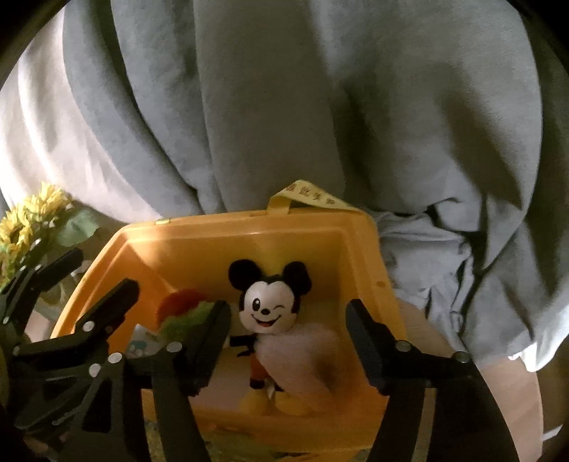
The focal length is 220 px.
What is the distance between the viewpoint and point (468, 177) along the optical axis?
165 millimetres

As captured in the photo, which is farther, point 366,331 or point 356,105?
point 356,105

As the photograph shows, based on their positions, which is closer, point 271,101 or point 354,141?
point 271,101

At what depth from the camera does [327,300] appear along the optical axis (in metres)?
0.25

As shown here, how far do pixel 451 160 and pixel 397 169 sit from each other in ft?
0.21

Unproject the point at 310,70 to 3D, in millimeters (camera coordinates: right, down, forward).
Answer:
(18, -137, 131)

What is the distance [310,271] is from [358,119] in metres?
0.18

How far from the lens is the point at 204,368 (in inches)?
2.76

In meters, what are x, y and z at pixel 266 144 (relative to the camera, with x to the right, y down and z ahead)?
(-0.019, -0.088, 0.177)

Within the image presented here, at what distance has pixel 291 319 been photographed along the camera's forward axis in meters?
0.20

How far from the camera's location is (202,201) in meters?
0.26

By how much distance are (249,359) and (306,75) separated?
0.28m

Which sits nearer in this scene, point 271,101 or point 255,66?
point 255,66

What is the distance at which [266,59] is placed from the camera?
11.9 cm

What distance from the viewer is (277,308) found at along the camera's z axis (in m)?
0.20

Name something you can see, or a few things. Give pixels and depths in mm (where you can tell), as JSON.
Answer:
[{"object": "lilac fluffy cloth", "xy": [302, 359]}, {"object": "mouse plush", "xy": [269, 305], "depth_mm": 200}]

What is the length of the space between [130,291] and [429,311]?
33.0cm

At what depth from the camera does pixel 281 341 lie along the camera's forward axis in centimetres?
19.4
